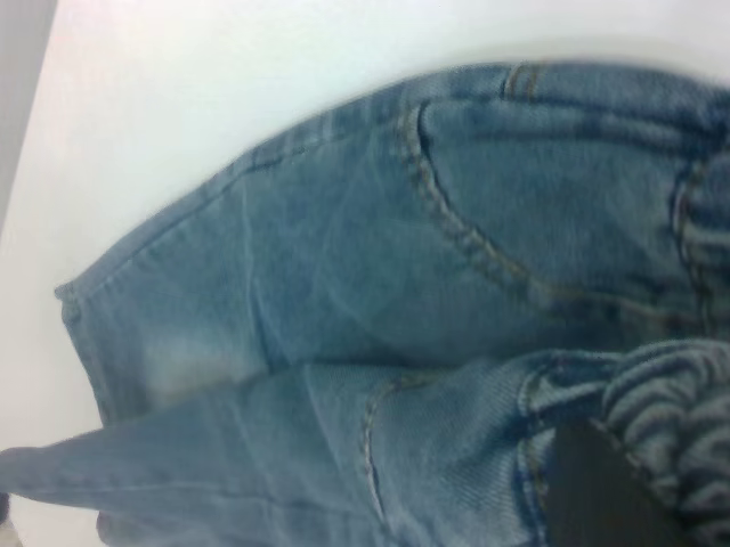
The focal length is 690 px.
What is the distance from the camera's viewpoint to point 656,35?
0.540 ft
